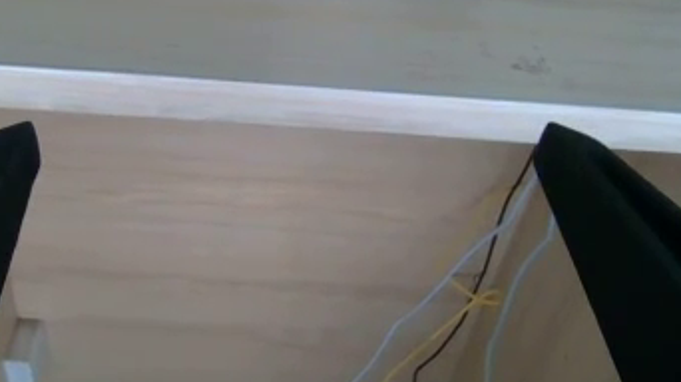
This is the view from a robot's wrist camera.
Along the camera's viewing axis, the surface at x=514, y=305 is 0.94 m out.
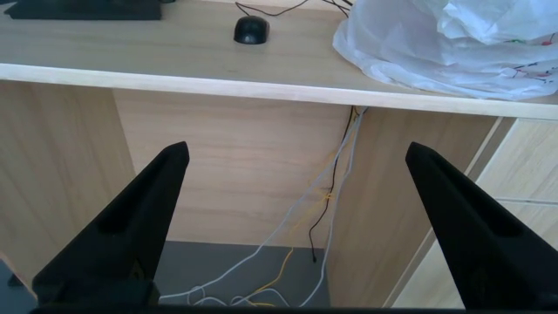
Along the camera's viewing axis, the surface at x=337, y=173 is 0.93 m out.
